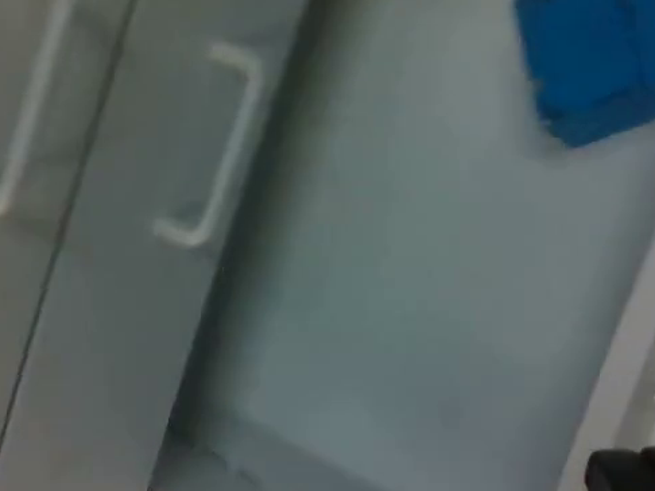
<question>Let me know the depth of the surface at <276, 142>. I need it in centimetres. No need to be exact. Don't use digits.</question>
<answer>forty-six centimetres</answer>
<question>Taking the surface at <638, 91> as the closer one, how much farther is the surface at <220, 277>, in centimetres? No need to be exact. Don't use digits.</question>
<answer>eighteen centimetres</answer>
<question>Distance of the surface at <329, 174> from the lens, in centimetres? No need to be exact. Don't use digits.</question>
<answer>forty-three centimetres</answer>
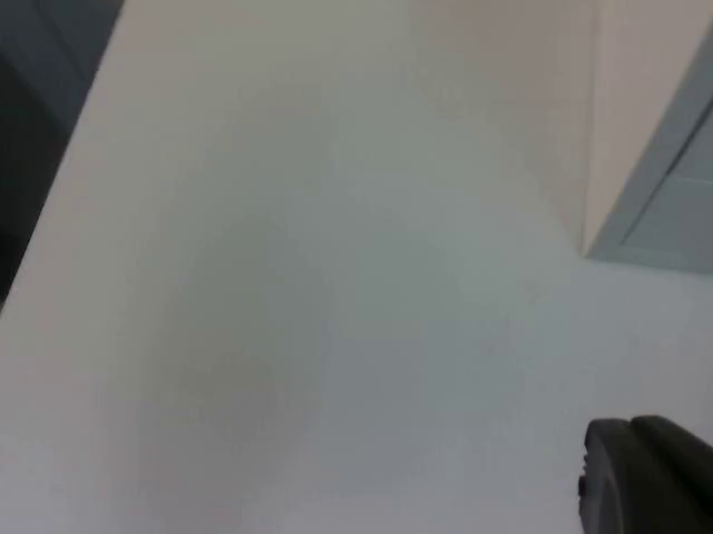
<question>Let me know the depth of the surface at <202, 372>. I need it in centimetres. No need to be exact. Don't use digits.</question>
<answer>forty-one centimetres</answer>
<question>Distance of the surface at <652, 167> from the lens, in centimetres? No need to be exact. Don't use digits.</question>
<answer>thirty-two centimetres</answer>
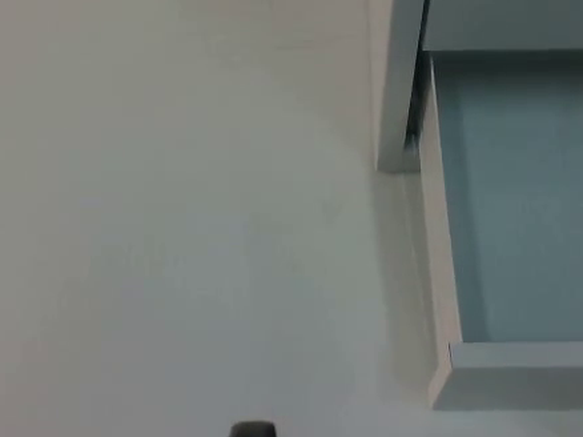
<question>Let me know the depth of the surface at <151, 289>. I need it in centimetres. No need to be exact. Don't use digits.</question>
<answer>forty-six centimetres</answer>
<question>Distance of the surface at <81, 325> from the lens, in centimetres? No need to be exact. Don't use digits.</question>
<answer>forty-five centimetres</answer>
